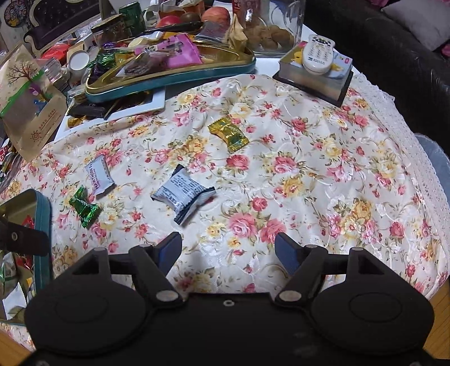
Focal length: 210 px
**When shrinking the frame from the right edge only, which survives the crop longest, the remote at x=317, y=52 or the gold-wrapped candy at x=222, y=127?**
The gold-wrapped candy

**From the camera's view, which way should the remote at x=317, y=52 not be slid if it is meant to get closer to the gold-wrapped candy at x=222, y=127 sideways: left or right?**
Right

